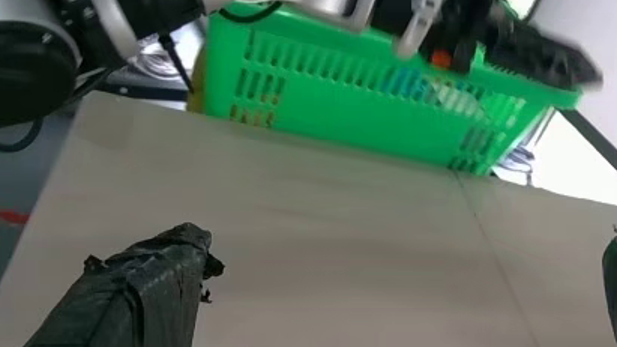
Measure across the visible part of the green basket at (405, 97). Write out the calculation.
True size ≈ 31.9 cm
Opposite edges: (207, 54), (531, 125)
Size in pixels = √((531 - 207)² + (125 - 54)²) = 332 px
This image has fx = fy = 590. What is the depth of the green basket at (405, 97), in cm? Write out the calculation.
Distance = focal length · true size / size in pixels = 590 · 31.9 / 332 = 56.7 cm
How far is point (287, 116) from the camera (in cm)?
56.6
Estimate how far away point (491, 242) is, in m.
0.556
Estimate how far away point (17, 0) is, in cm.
27.2
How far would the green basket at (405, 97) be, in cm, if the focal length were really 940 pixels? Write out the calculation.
Distance = focal length · true size / size in pixels = 940 · 31.9 / 332 = 90.3 cm
